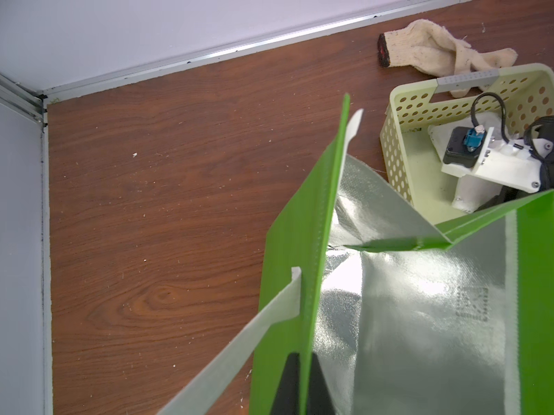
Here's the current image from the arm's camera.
The cream work glove at pixel column 430, row 47 sits 40.0 cm from the camera.
The spot at pixel column 232, row 14 has a depth from the camera of 43.7 cm.
Going straight from the spot at pixel column 277, row 129 to the cream work glove at pixel column 430, row 47 covers 29.5 cm.
